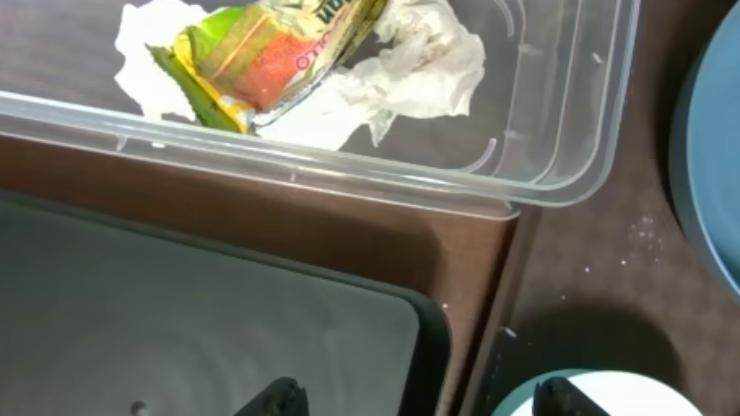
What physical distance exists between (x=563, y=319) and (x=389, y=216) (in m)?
0.107

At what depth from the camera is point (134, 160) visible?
0.891ft

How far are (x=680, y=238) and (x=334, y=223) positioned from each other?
0.187m

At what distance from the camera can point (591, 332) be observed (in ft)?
0.885

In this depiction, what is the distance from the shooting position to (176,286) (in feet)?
0.883

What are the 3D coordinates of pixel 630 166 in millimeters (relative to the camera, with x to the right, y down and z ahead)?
(140, -22, 273)

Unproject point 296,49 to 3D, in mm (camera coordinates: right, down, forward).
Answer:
(-31, -68, 233)

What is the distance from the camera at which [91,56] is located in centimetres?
27.3

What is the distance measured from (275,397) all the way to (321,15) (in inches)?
7.54

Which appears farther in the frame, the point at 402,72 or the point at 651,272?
the point at 651,272

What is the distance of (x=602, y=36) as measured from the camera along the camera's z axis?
0.591 feet

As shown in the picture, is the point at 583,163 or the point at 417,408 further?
the point at 417,408

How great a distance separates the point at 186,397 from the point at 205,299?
49mm

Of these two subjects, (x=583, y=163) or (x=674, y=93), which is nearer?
(x=583, y=163)

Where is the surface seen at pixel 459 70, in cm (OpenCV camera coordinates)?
(4.2, -6.3, 24.2)

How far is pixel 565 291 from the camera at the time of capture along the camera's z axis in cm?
27.0

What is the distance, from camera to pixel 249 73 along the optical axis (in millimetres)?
224

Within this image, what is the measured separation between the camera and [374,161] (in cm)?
17.0

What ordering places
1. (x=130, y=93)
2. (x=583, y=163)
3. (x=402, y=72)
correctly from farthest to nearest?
(x=130, y=93)
(x=402, y=72)
(x=583, y=163)

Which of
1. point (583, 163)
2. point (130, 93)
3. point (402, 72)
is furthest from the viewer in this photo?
point (130, 93)

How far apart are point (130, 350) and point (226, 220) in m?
0.079

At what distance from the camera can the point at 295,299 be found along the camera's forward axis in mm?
270

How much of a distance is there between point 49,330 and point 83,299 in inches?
0.85
